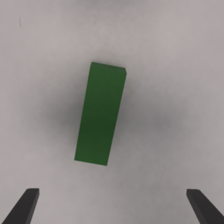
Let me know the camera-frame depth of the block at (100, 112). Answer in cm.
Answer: About 23.8 cm.
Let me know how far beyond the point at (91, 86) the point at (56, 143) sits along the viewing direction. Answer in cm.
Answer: About 4.1 cm.
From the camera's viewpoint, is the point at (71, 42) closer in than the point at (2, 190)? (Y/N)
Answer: Y.
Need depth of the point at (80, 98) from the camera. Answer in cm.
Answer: About 25.8 cm.
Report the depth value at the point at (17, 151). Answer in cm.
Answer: About 27.4 cm.
